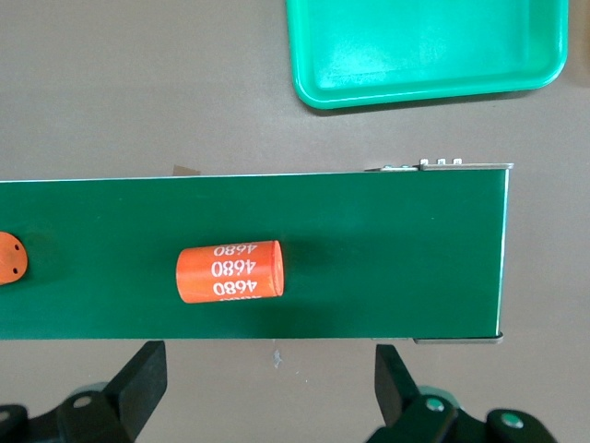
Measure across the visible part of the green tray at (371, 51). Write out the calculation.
Physical span ≈ 25.2 cm
Edge pixels: (291, 54), (565, 54)
Span in the image = 565 − 291 = 274 px
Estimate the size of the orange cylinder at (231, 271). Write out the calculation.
Physical span ≈ 8.0 cm
Edge pixels: (176, 276), (282, 267)
Span in the image = √((282 − 176)² + (276 − 267)²) = 106 px
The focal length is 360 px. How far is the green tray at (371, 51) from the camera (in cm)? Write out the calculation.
Depth = focal length × physical span ÷ span in the image = 360 × 25.2 ÷ 274 = 33.1 cm
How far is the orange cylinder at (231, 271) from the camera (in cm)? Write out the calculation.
Depth = focal length × physical span ÷ span in the image = 360 × 8.0 ÷ 106 = 27.2 cm
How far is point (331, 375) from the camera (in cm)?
40.5
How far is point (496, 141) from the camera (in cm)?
36.1
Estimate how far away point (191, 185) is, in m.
0.31
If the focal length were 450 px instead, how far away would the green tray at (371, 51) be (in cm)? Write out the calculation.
Depth = focal length × physical span ÷ span in the image = 450 × 25.2 ÷ 274 = 41.4 cm
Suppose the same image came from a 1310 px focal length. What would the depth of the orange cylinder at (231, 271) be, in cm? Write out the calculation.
Depth = focal length × physical span ÷ span in the image = 1310 × 8.0 ÷ 106 = 98.9 cm
